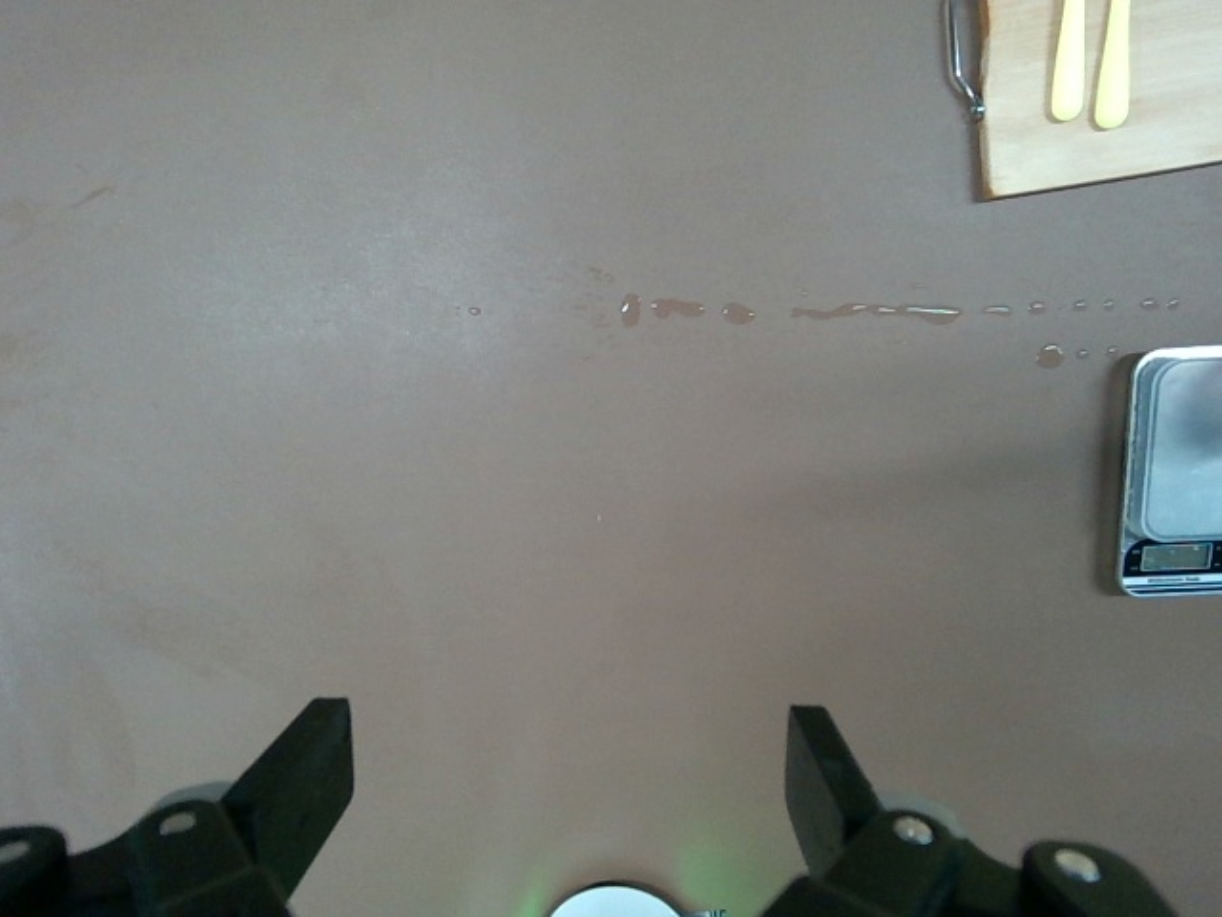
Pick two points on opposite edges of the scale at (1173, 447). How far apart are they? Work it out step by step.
Actual size ≈ 20.4 cm
Edges: (1169, 348), (1169, 595)
Apparent size = 595 − 348 = 247 px
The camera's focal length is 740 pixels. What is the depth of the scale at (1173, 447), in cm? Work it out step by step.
Depth = focal length × actual size / apparent size = 740 × 20.4 / 247 = 61.1 cm
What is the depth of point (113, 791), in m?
0.71
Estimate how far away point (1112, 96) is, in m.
0.53
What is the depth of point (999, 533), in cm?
62.1
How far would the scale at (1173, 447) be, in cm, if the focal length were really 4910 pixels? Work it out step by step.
Depth = focal length × actual size / apparent size = 4910 × 20.4 / 247 = 405.5 cm
